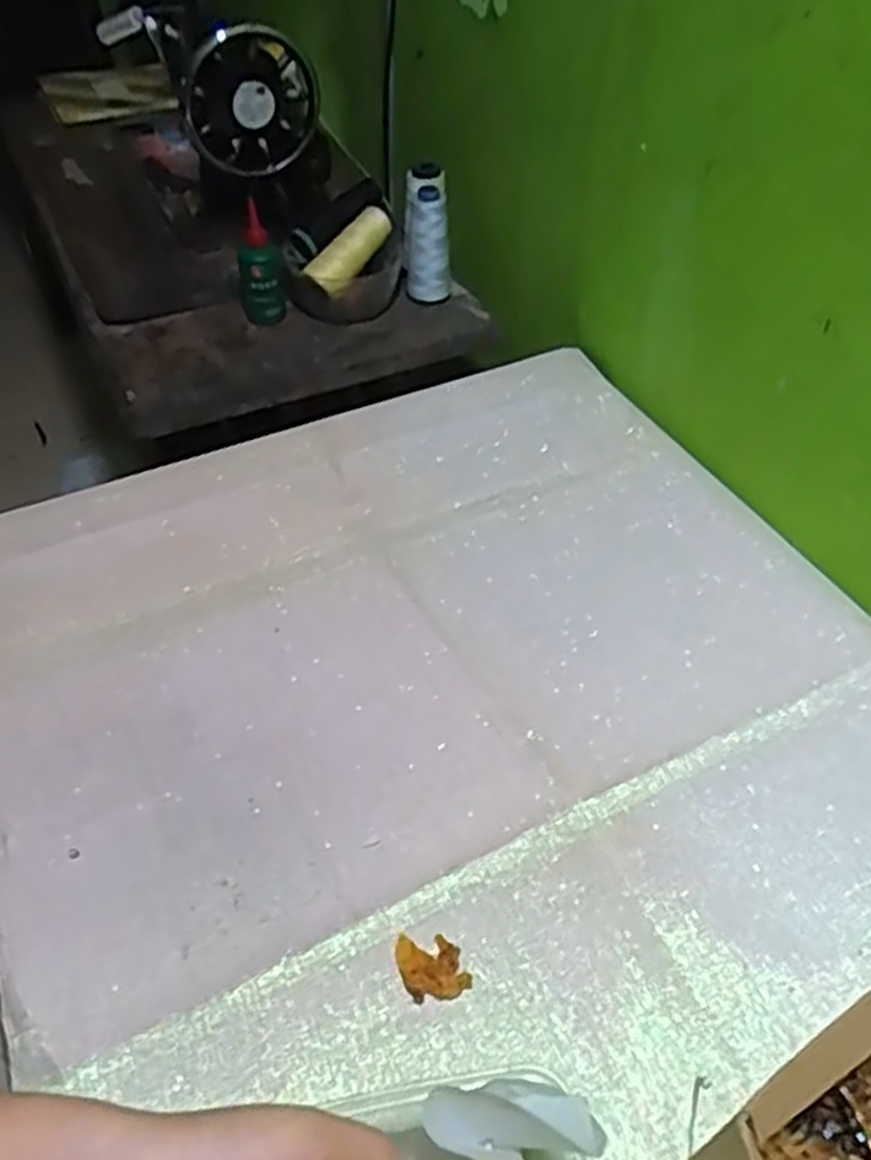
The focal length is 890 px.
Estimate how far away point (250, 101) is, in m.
0.856
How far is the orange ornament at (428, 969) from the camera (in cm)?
47.8
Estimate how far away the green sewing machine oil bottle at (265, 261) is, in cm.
89.0
